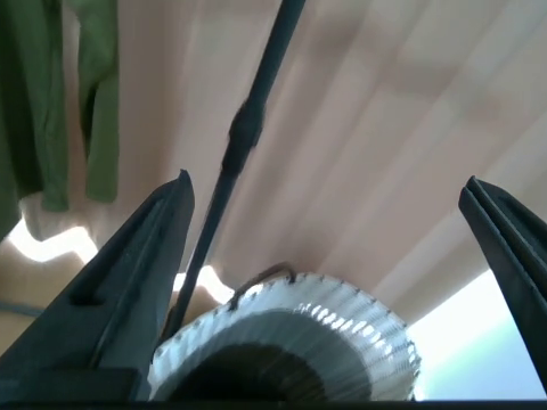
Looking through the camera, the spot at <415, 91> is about 649 mm away.
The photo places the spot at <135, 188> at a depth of 860 mm.
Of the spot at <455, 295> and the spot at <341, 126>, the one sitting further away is the spot at <455, 295>.
